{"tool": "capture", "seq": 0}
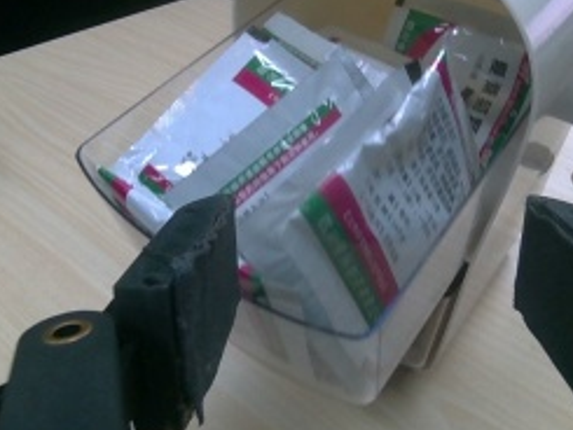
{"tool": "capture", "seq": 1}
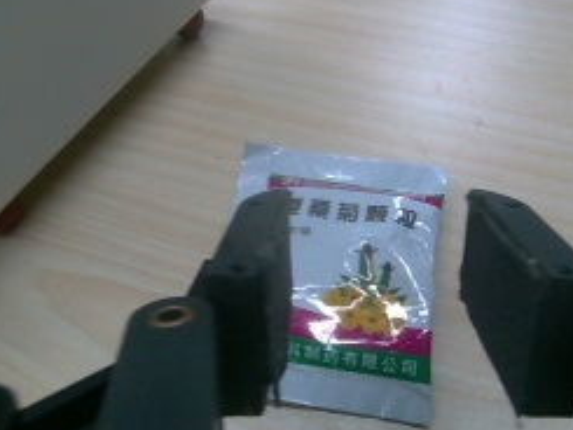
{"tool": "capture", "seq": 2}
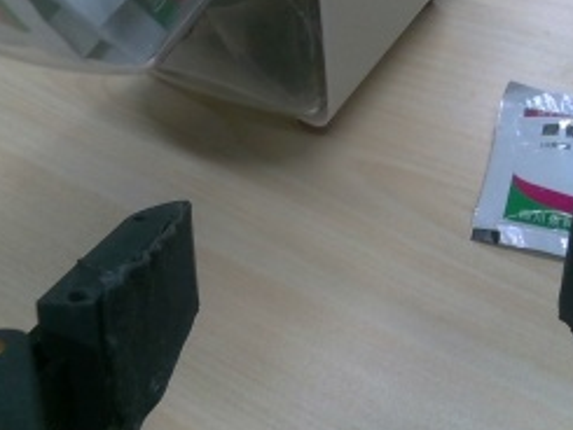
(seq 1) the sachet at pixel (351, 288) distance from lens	143 mm.
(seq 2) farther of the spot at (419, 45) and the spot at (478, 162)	The spot at (419, 45).
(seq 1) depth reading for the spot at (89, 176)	192 mm.
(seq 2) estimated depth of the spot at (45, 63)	129 mm.
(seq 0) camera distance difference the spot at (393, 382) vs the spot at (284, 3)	52 mm.
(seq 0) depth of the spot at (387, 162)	147 mm.
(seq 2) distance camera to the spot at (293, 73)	189 mm.
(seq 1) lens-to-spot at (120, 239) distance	173 mm.
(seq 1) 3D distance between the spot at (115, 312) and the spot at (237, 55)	131 mm.
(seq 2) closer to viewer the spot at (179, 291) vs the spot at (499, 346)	The spot at (179, 291).
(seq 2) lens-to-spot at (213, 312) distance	180 mm.
